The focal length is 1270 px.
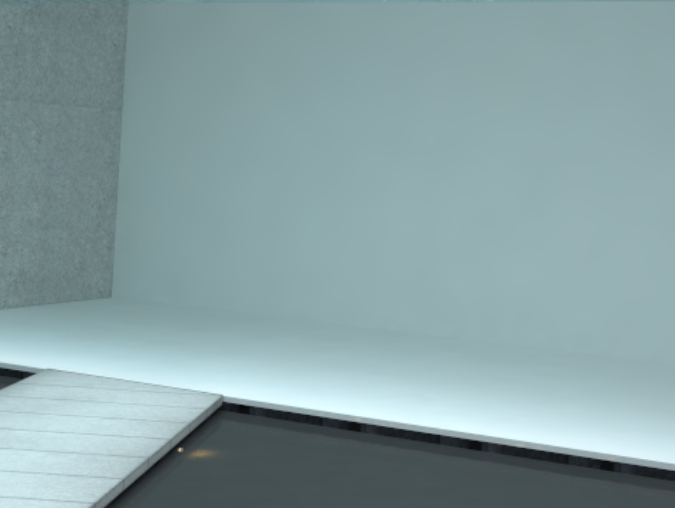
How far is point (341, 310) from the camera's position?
7548mm

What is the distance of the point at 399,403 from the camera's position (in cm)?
516

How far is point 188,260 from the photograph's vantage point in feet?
26.5

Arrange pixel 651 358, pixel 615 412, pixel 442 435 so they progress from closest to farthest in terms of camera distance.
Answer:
pixel 442 435
pixel 615 412
pixel 651 358

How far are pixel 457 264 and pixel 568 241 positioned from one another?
2.20 feet

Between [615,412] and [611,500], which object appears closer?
[611,500]

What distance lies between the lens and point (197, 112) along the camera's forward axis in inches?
315

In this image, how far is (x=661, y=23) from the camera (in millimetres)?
6532

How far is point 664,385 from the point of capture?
19.3 ft

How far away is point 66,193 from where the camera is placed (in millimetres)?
7908

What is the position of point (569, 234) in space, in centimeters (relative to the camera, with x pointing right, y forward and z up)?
(126, 684, 10)

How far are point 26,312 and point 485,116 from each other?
2840 mm

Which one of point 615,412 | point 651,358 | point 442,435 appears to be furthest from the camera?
point 651,358

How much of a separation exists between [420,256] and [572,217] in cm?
94

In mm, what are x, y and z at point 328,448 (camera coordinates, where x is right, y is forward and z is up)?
(-26, 4594, -686)

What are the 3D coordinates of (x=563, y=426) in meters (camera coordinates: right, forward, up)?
(0.86, 4.84, -0.66)

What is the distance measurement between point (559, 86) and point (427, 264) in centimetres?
127

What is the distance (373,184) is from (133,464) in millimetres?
3651

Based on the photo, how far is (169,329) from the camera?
702cm

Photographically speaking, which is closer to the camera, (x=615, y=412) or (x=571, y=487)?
(x=571, y=487)

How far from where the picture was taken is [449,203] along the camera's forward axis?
7.18 meters

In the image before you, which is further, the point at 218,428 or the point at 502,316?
the point at 502,316

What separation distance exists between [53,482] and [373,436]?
4.61 feet
